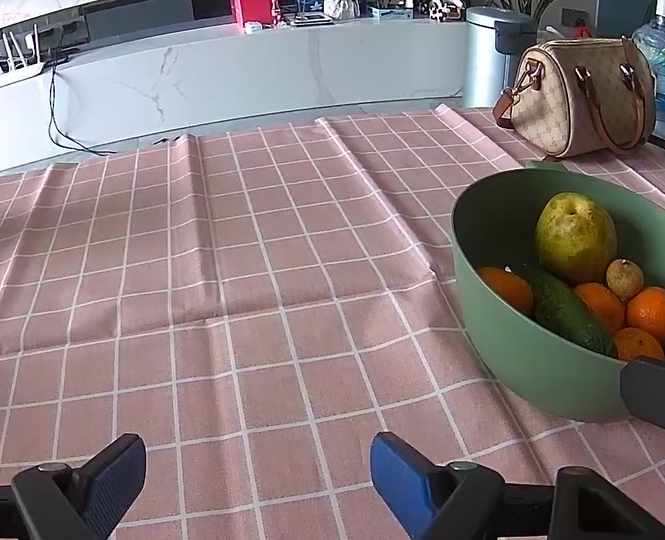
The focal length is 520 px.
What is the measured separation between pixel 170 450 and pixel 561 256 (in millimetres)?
276

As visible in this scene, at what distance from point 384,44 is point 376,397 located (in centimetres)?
171.0

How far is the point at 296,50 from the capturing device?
65.66 inches

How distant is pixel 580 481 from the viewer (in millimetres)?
86

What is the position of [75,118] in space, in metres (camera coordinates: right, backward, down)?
(-0.848, -1.552, -0.537)

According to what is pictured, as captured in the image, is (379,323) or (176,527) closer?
(176,527)

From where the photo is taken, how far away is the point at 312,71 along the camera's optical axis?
5.681 feet

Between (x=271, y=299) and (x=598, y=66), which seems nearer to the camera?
(x=271, y=299)

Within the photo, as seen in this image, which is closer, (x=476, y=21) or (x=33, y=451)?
(x=33, y=451)

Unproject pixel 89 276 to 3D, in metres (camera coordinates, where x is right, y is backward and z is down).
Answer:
(-0.199, -0.395, 0.003)

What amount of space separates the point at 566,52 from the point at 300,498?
1.799 feet

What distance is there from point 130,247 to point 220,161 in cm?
16.8

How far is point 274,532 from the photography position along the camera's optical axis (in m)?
0.229

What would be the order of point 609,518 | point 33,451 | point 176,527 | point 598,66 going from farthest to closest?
point 598,66 → point 33,451 → point 176,527 → point 609,518

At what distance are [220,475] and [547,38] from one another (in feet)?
7.688

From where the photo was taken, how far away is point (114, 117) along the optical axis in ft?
5.252

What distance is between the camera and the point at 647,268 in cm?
34.0

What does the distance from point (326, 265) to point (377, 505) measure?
7.83 inches

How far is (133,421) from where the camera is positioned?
281 millimetres

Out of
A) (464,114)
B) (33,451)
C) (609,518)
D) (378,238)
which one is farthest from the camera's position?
(464,114)

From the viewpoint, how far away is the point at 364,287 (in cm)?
37.7

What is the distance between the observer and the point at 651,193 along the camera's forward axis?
516 mm

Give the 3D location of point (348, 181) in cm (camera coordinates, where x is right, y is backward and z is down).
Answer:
(1.7, -50.9, -8.7)
